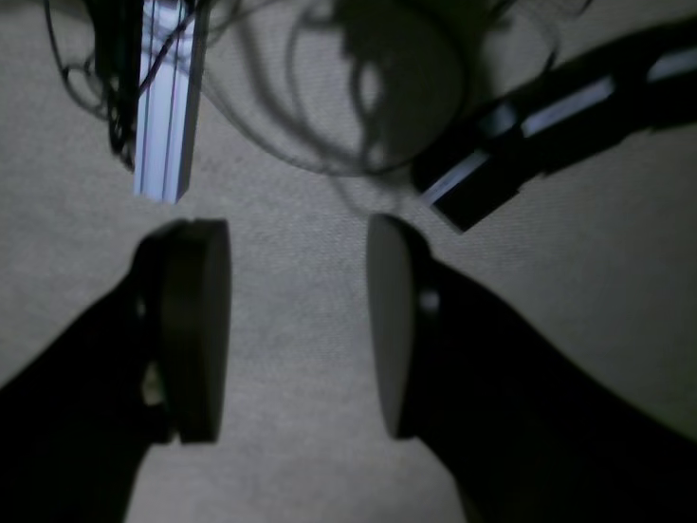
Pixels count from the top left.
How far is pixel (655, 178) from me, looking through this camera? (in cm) 35.3 centimetres
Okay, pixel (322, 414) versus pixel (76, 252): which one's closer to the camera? pixel (76, 252)
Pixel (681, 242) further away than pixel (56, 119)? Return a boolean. true
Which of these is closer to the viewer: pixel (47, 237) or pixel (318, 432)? pixel (47, 237)
